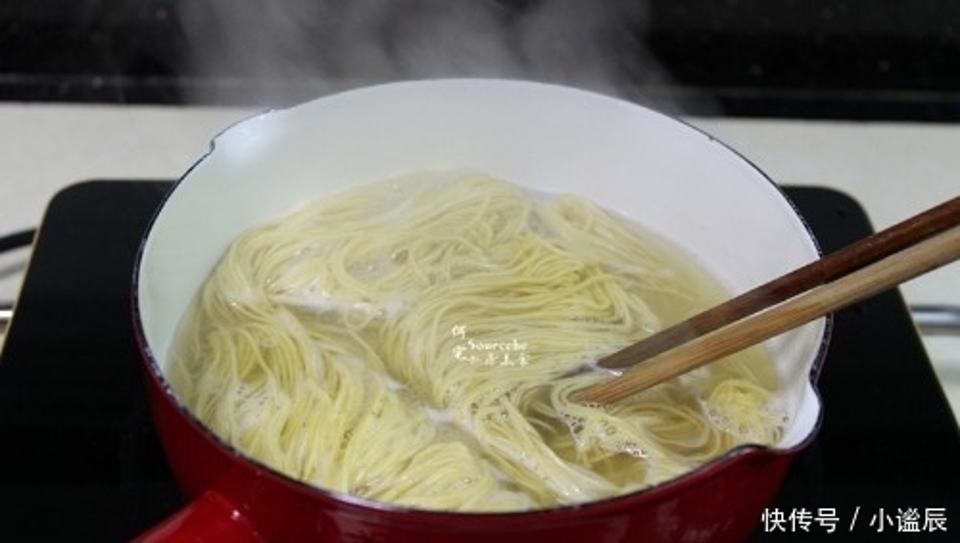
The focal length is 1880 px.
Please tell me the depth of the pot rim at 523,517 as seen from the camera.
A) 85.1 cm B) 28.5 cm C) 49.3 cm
C
